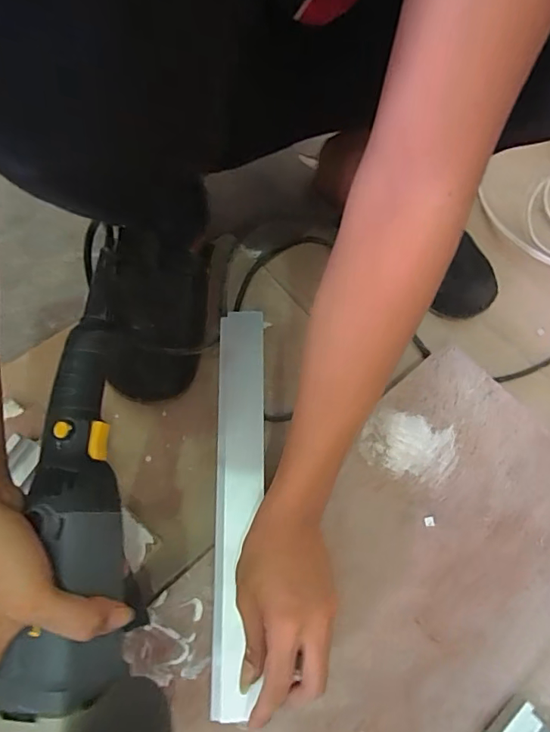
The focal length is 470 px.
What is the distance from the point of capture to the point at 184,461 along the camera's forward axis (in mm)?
511

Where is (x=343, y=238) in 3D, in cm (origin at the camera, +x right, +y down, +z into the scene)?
(4.9, -8.6, 33.9)

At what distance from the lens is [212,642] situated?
0.38 meters

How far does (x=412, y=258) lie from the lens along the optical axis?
12.17 inches

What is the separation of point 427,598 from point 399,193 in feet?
1.11

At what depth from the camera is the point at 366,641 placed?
38.2cm

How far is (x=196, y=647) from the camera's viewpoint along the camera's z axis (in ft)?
1.28

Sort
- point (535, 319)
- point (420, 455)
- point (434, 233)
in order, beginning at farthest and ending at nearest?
1. point (535, 319)
2. point (420, 455)
3. point (434, 233)

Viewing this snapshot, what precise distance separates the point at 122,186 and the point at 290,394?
0.850 ft

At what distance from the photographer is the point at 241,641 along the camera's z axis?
1.219 ft

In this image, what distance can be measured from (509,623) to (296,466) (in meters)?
0.25

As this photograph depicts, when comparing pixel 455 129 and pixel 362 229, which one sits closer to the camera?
pixel 455 129

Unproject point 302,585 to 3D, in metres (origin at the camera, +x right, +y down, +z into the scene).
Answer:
(0.021, 0.166, 0.333)

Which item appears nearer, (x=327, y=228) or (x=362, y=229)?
(x=362, y=229)

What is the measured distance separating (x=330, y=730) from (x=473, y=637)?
0.15 metres

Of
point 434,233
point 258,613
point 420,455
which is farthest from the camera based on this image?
point 420,455

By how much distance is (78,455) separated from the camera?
33.7cm

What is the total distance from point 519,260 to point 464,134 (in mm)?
421

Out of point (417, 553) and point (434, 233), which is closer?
point (434, 233)

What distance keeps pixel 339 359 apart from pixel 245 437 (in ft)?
0.49

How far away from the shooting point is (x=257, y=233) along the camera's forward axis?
642 millimetres

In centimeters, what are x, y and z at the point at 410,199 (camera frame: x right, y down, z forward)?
(8.3, -9.9, 29.4)

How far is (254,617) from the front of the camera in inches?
13.77
